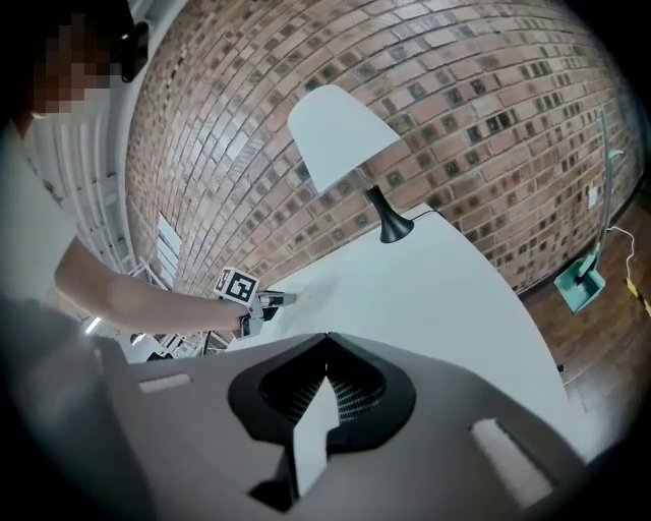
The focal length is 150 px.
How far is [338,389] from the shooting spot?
8.7cm

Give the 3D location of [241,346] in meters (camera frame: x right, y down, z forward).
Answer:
(-0.290, 0.303, 0.449)

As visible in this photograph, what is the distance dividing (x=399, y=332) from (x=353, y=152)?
28.8 cm

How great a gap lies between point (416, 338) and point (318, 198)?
46.5 centimetres

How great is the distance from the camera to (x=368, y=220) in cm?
49.0

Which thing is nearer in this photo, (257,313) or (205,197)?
(257,313)

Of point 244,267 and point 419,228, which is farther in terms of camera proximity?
point 244,267

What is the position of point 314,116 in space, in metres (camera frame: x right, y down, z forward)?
(-0.020, -0.262, 0.222)

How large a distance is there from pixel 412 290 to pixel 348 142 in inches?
10.49

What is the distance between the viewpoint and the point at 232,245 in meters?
0.720

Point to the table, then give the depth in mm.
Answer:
(437,284), 193 mm

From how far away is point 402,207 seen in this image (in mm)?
438

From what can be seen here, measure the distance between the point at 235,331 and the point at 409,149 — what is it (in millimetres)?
643

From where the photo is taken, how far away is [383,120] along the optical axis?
31.8 centimetres

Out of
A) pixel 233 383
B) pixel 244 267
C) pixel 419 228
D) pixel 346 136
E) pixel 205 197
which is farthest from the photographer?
pixel 244 267

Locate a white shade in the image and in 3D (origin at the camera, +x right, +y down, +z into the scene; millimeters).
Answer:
(346,132), at (36, -217, 219)

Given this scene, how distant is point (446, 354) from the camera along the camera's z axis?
0.396 ft

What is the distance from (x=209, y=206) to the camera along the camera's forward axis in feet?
2.024

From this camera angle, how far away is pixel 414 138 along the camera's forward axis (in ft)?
1.062
